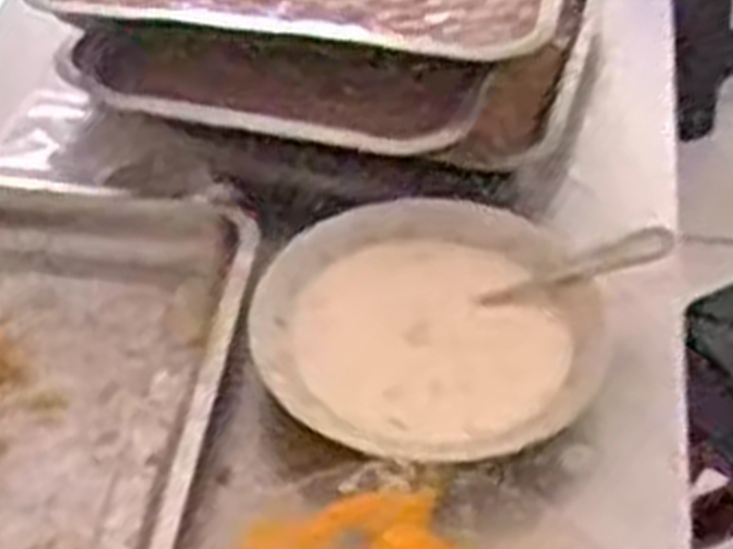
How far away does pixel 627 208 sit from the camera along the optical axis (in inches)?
39.17

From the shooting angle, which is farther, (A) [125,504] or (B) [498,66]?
(B) [498,66]

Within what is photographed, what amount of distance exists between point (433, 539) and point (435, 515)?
0.016 meters

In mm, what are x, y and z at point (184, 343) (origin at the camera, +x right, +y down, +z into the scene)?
(-102, 39, 920)

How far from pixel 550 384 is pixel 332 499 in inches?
5.66

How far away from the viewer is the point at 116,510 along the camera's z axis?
85.4 cm

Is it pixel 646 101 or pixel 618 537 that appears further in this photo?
pixel 646 101

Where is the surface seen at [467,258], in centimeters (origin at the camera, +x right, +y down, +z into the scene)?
(5.7, -0.9, 92.4)

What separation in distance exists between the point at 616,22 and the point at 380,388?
0.377 metres

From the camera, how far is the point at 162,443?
2.910 ft

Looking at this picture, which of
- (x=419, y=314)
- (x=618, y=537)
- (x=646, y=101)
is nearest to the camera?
(x=618, y=537)

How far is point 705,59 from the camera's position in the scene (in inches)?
90.58

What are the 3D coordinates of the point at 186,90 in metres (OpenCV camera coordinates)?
(-0.111, -0.113, 0.999)

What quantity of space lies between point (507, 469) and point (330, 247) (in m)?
0.175

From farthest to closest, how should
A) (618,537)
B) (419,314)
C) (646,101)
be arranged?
(646,101) > (419,314) > (618,537)

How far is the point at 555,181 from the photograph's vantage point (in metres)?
1.004

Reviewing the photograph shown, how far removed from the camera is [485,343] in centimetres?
89.8

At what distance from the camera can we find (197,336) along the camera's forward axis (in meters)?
0.922

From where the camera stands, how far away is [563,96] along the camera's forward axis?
1.051 m

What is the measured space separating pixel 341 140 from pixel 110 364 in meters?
0.193

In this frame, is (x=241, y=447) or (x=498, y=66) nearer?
(x=241, y=447)

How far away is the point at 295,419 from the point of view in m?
0.873

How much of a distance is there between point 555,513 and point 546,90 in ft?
1.050
